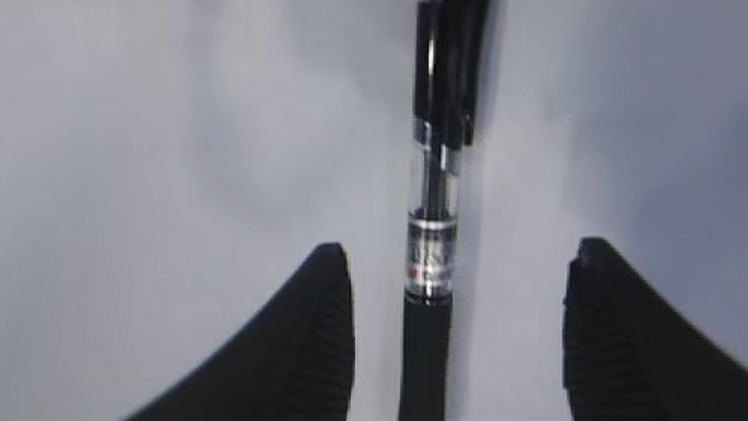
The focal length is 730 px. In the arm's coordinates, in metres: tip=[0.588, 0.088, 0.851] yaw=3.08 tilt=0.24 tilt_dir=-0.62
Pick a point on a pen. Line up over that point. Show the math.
Pen: pixel (439, 228)
Where the gripper would land: (497, 145)
Error right in the picture ≈ -0.012 m
Error up in the picture ≈ -0.017 m
Picture right, in the arm's axes = (cos(yaw), sin(yaw)) = (cos(3.08), sin(3.08)) = (-0.998, 0.062)
Picture up, in the arm's axes = (-sin(yaw), cos(yaw)) = (-0.062, -0.998)
Move = error right × picture right + error up × picture up = -0.012 × (-0.998, 0.062) + (-0.017) × (-0.062, -0.998) = (0.013, 0.016) m
Target = tip + move = (0.588, 0.088) + (0.013, 0.016) = (0.601, 0.104) m
Distance to move = √(0.013² + 0.016²) = 0.021 m
Lined up before the move (within 0.02 m)? 0.021 ≥ 0.02, so no
